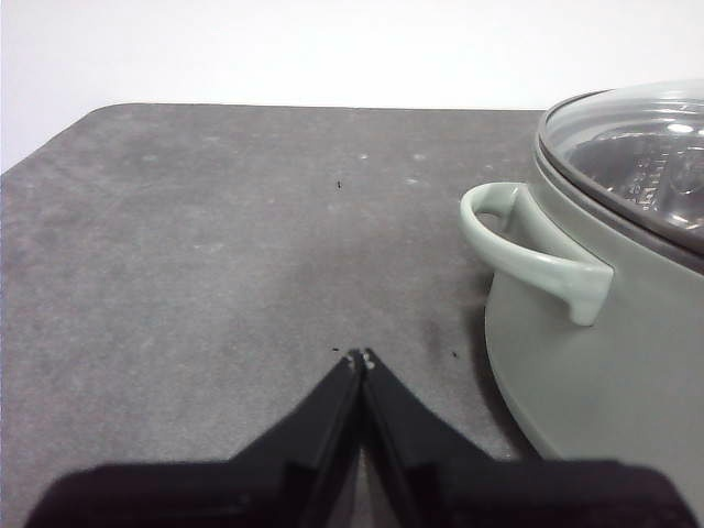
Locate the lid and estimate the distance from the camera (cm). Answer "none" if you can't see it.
(638, 147), 28 centimetres

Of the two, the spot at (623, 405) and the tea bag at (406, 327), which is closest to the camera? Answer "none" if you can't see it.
none

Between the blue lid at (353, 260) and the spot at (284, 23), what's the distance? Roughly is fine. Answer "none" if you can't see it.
none

